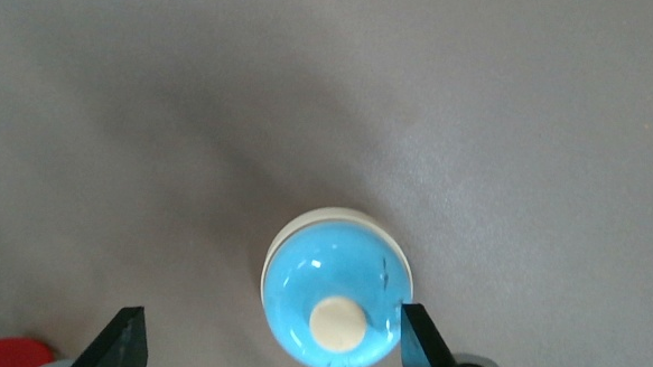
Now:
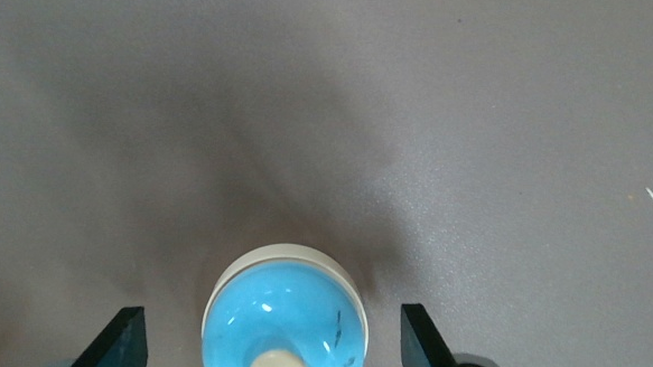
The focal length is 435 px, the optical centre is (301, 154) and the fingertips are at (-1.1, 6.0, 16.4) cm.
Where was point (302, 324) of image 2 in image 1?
[352, 273]
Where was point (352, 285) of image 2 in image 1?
[391, 236]
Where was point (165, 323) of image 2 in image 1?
[226, 292]
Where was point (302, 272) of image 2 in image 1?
[344, 229]
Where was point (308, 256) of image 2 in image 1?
[348, 215]
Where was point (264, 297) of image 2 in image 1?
[313, 255]
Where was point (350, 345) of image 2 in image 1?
[397, 287]
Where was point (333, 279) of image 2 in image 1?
[372, 232]
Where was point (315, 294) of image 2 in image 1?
[359, 247]
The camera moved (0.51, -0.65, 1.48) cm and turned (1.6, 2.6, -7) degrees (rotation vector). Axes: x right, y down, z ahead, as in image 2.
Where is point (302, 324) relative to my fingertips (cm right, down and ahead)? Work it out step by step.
In image 1: (352, 273)
Lens distortion: small
Without the rotation = (352, 273) rotated by (-1.6, -2.6, 7) degrees = (317, 290)
Disparity in y = 290 − 324 = -34 px
Pixels from centre = 290 − 154 = 136 px
Depth = (focal length × move down − pixels from centre × move ahead) / disparity = (435 × (-0.65) − 136 × 1.48) / (-34) = (-282.75 − 201.28) / (-34) = -484.03 / (-34) = 14.2 cm
Right of the camera = (x − centre x) × depth / focal length = (302 − 301) × 14.2 / 435 = 0.0 cm
Down from the camera = (y − centre y) × depth / focal length = (324 − 154) × 14.2 / 435 = 5.5 cm
From the fingertips = (right, down, depth) − fingertips = (0.0, 5.5, 14.2) − (-1.1, 6.0, 16.4) = (1.1, -0.5, -2.2) cm
Between the fingers? yes
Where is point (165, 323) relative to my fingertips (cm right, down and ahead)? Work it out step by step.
In image 1: (226, 292)
Lens distortion: small
Without the rotation = (226, 292) rotated by (-1.6, -2.6, 7) degrees = (187, 295)
Disparity in y = 295 − 323 = -28 px
Pixels from centre = 295 − 154 = 141 px
Depth = (focal length × move down − pixels from centre × move ahead) / disparity = (435 × (-0.65) − 141 × 1.48) / (-28) = (-282.75 − 208.68) / (-28) = -491.43 / (-28) = 17.6 cm
Right of the camera = (x − centre x) × depth / focal length = (165 − 301) × 17.6 / 435 = -5.5 cm
Down from the camera = (y − centre y) × depth / focal length = (323 − 154) × 17.6 / 435 = 6.8 cm
From the fingertips = (right, down, depth) − fingertips = (-5.5, 6.8, 17.6) − (-1.1, 6.0, 16.4) = (-4.4, 0.8, 1.2) cm
Between the fingers? maybe
